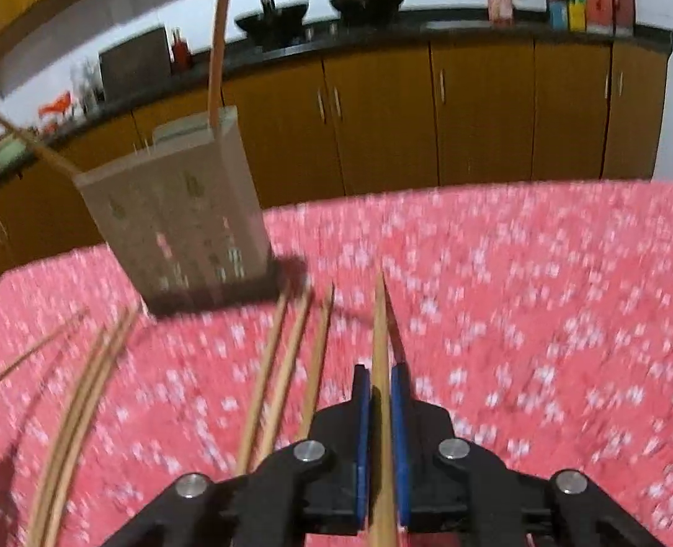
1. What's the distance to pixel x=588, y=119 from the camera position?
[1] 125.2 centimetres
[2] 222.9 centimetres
1
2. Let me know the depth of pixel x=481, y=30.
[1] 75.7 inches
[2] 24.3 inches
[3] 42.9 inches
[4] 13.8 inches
3
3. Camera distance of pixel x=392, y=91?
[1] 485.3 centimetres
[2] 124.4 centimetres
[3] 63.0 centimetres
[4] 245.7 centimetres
2
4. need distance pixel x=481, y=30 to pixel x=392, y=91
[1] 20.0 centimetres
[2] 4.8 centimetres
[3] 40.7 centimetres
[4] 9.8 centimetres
3
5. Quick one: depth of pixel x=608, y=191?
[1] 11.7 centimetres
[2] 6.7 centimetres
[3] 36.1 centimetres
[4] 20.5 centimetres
3
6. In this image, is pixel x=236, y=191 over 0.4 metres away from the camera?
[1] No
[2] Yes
1
